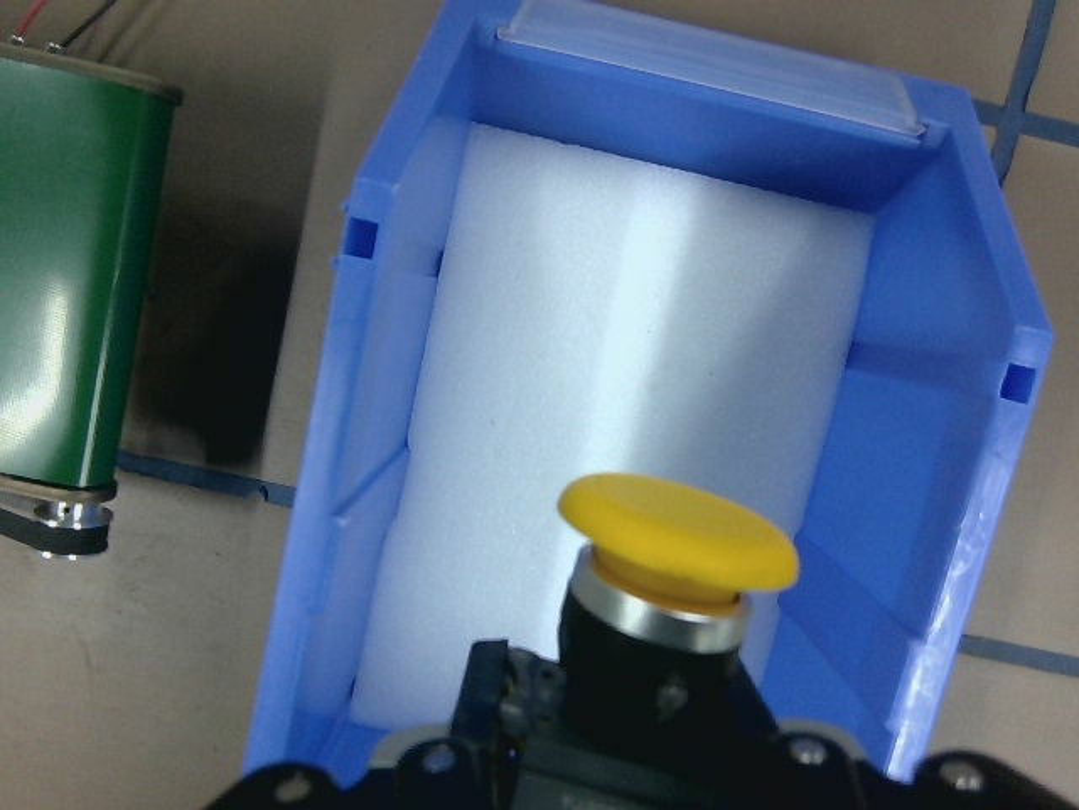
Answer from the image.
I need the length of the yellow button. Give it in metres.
0.044
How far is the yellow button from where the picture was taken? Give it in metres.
0.132
